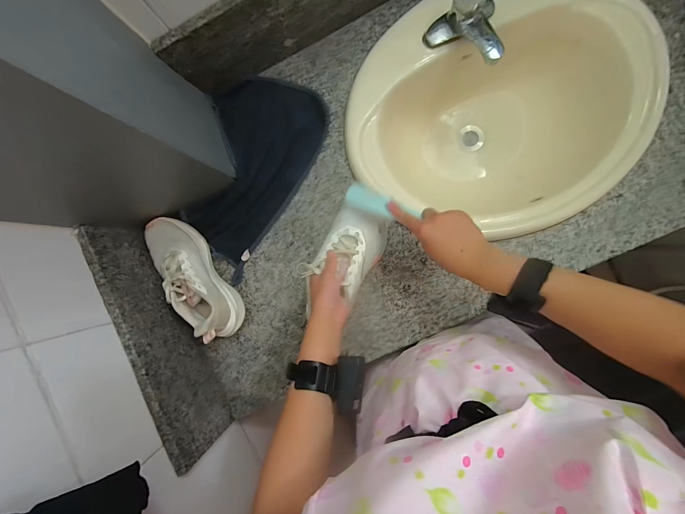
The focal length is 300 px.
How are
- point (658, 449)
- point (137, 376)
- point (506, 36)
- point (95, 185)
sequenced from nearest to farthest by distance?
1. point (658, 449)
2. point (137, 376)
3. point (95, 185)
4. point (506, 36)

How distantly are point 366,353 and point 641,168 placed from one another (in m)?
0.56

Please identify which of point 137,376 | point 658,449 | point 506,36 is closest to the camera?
point 658,449

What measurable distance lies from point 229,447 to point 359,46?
78.5cm

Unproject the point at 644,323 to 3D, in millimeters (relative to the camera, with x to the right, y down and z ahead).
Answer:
(292, 65, 291)

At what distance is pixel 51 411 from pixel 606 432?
53.7cm

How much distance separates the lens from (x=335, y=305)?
1.459ft

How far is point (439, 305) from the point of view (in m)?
0.55

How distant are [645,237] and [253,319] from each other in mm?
699

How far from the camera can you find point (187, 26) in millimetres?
452

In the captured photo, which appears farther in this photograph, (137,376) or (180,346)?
(180,346)

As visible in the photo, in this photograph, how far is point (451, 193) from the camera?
632 millimetres

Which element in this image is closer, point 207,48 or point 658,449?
point 658,449

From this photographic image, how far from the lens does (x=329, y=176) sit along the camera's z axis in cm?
57.3

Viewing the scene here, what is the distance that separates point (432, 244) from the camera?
41.0 centimetres

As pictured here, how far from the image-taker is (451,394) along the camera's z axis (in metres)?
0.34

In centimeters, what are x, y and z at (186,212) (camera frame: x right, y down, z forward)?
(-29.7, -8.5, 57.2)

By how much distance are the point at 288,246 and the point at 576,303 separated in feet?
1.47

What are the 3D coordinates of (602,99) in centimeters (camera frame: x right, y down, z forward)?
(44.8, -27.1, 51.7)

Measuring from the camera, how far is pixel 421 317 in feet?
1.81

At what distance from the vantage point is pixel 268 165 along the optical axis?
573 mm

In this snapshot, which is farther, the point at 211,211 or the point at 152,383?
the point at 211,211

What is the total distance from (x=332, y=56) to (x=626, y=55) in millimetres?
486
